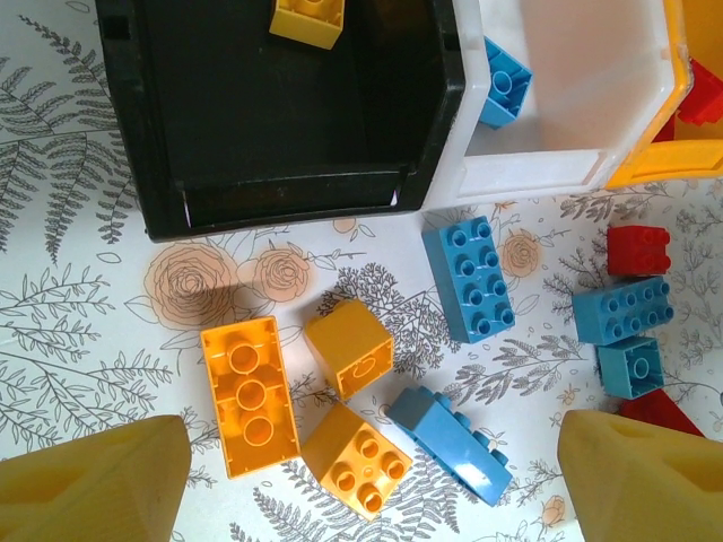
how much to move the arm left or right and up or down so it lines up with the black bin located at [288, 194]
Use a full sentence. To face the black bin located at [288, 194] head-on, the hand should translate 3.4 cm left and 2.1 cm up.
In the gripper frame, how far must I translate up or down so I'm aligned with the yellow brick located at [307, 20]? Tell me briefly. The gripper should go 8.8 cm up.
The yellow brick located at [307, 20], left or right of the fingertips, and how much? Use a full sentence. The arm's lateral step to align the jaws with the yellow brick located at [307, 20] is 2.9 cm left.
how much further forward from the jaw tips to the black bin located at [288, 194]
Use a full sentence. The black bin located at [288, 194] lies ahead of the gripper tips, along the gripper axis, by 10.7 cm.
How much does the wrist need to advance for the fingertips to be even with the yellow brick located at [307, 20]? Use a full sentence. The approach depth from the fingertips to the yellow brick located at [307, 20] is about 16.3 cm.
